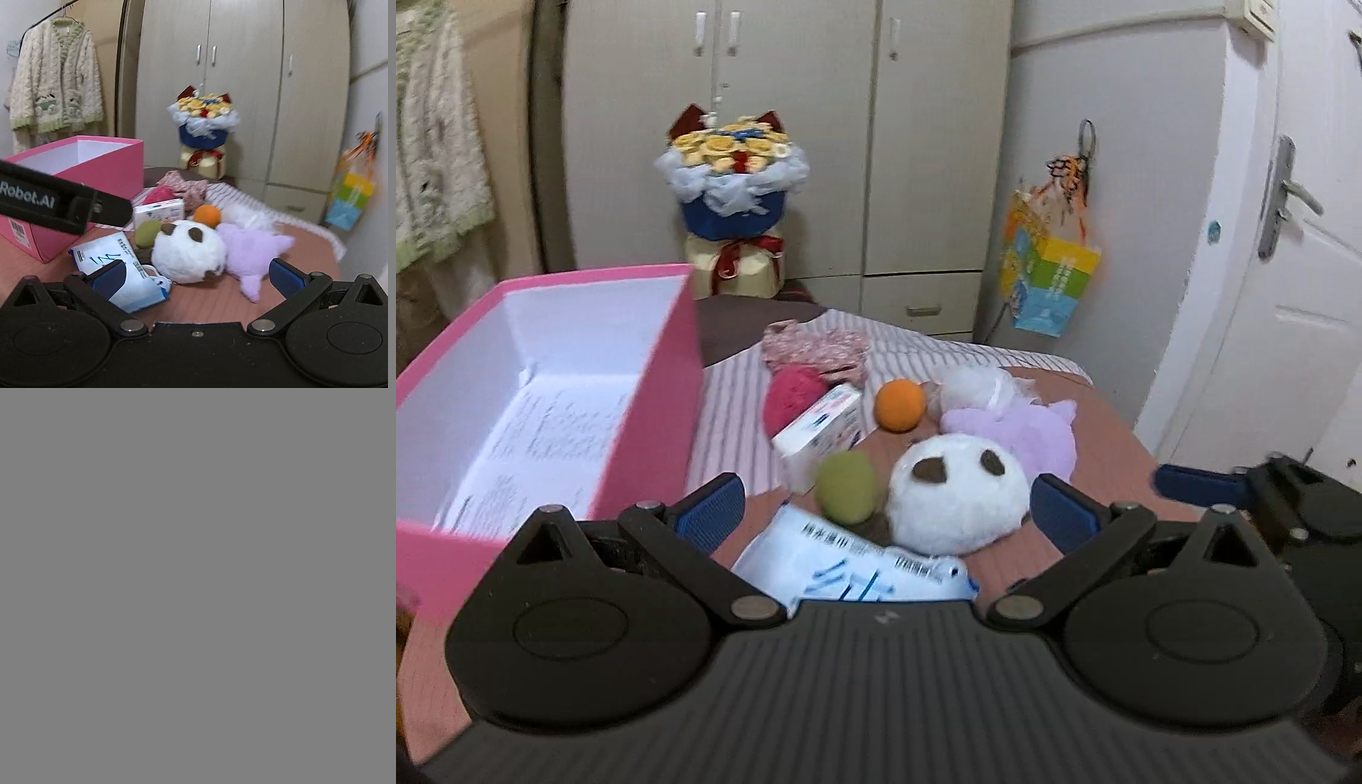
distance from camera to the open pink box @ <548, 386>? 34.8 cm from the camera.
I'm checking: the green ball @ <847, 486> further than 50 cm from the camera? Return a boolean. false
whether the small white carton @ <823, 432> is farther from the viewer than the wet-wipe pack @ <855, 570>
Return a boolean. true
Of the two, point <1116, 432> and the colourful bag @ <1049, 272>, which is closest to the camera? That would be point <1116, 432>.
